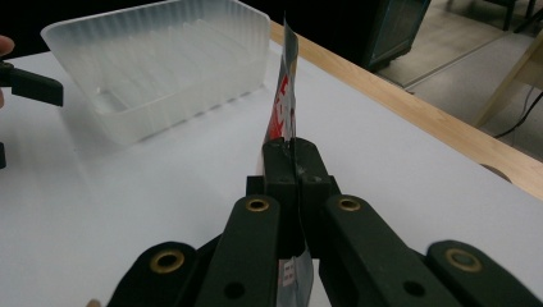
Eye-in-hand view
Distance (the spot at pixel (462, 85), the spot at pixel (94, 18)) (centimetres): 193.2
container visible: 1.
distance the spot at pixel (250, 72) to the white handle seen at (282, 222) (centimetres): Not in this picture.
the spot at pixel (387, 88) distance from the spot at pixel (462, 28) (centimetres): 247.6
